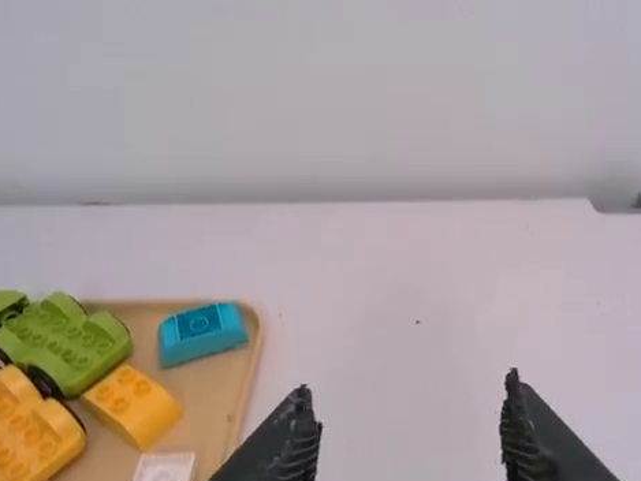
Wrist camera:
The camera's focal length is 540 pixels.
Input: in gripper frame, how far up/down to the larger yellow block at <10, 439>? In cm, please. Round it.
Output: It's 18cm down.
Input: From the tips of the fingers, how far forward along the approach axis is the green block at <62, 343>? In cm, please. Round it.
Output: The green block at <62, 343> is 23cm ahead.
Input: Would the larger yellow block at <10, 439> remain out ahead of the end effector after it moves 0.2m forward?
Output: no
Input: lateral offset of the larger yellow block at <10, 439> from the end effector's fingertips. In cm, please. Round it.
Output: Something like 23cm to the left.
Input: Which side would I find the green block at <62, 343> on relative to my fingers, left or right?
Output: It's left for the green block at <62, 343>.
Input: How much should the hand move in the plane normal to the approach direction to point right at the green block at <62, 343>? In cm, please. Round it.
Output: You'd move 24cm to the left and 17cm down.
